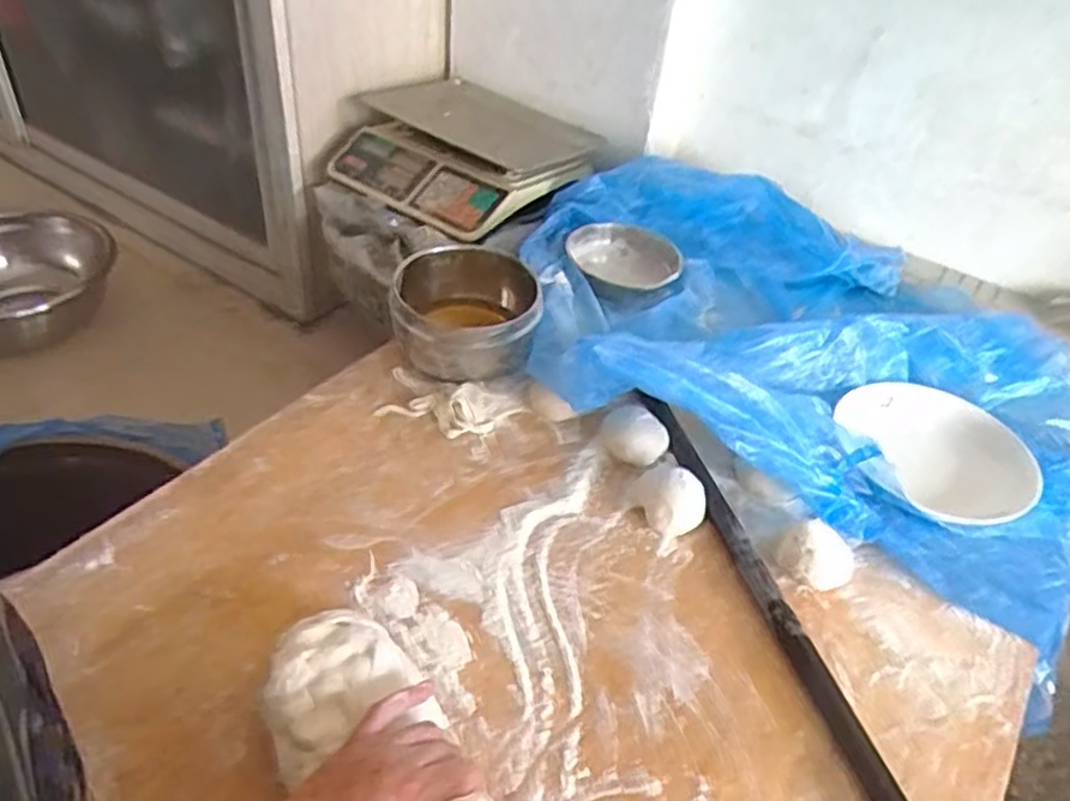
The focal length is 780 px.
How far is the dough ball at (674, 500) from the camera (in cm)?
70.5
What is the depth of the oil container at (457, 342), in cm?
83.5
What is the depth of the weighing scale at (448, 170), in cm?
119.5
